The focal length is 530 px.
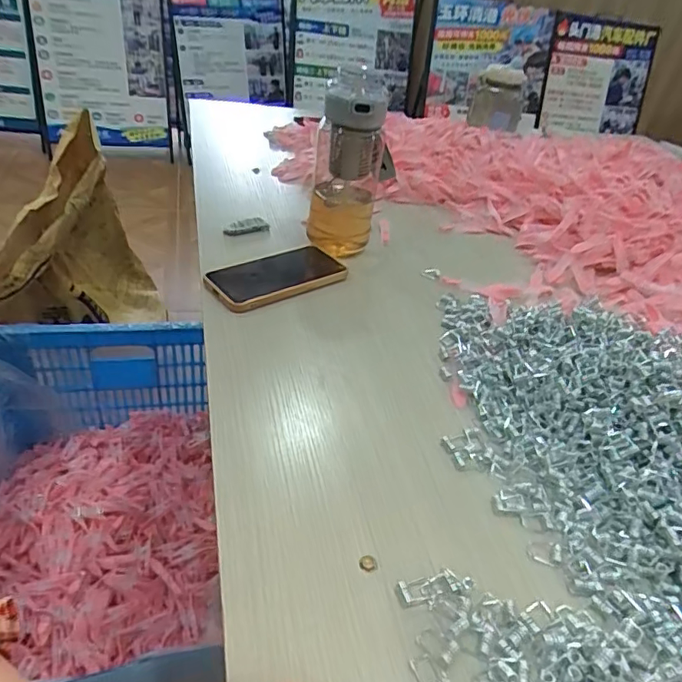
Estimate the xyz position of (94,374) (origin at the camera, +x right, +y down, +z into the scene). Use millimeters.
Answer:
(-491, 67, 1062)

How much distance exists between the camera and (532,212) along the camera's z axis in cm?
80.1

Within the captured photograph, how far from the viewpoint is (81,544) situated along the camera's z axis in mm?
891

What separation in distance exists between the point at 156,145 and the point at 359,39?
1085 mm

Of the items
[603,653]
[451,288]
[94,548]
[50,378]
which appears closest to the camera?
[603,653]

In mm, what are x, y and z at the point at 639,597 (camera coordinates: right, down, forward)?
(194, 167, 346)

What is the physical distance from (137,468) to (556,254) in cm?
83.5

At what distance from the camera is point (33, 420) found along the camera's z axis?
1.048 meters

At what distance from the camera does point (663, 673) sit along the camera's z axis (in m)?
0.311

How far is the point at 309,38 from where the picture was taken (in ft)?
7.649

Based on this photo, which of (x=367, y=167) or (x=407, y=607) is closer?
(x=407, y=607)

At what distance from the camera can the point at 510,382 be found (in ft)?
1.602

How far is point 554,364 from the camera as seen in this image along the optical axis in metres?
0.481

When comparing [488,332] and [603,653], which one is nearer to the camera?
[603,653]

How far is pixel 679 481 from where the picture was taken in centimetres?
39.7

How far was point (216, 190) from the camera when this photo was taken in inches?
30.62

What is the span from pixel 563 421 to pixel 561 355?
65 millimetres

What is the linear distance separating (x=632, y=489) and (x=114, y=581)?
0.807m

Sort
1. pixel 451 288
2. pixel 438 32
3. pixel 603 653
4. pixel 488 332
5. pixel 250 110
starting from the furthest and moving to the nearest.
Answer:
pixel 438 32, pixel 250 110, pixel 451 288, pixel 488 332, pixel 603 653

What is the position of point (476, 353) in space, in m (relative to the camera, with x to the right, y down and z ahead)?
(0.133, 0.012, 0.523)

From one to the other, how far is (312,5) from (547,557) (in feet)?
8.325

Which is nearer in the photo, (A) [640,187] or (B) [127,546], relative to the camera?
(A) [640,187]

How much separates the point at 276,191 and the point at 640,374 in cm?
58.6
